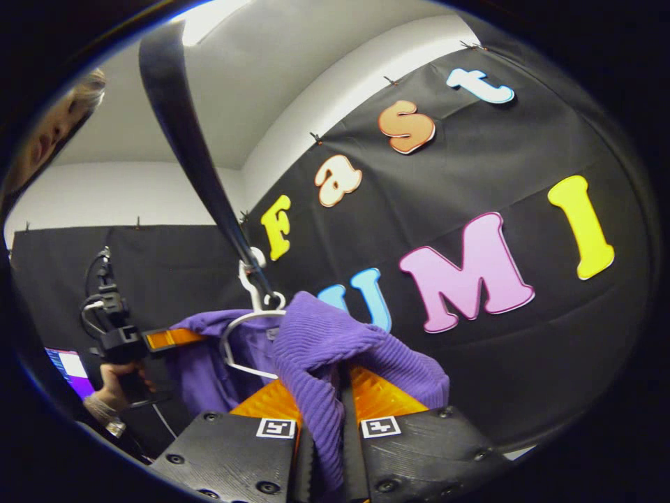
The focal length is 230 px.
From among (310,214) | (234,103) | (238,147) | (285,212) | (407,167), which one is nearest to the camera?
(407,167)

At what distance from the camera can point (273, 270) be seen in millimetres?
1116

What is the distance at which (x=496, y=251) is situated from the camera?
0.443m

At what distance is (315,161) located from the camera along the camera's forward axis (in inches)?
37.05

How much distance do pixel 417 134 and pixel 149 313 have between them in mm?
1608

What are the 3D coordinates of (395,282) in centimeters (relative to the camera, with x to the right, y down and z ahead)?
(18.1, 10.5, 64.6)

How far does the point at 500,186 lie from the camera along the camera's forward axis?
0.443 m

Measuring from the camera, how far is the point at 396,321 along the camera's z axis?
629 millimetres

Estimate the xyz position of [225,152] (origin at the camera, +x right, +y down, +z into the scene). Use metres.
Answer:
(-1.130, -1.187, 1.933)

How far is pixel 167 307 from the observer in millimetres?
977

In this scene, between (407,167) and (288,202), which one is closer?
(407,167)

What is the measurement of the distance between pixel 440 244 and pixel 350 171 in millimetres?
461

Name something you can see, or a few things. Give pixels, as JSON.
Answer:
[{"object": "lit screen", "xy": [69, 365]}, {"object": "rail", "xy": [190, 147]}, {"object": "hanger", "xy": [240, 335]}]

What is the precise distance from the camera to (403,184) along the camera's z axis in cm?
64.8

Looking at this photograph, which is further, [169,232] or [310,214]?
[169,232]

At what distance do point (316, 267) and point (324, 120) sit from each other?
118.4 centimetres

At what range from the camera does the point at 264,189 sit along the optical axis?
1.784m

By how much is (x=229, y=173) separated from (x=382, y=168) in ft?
6.749
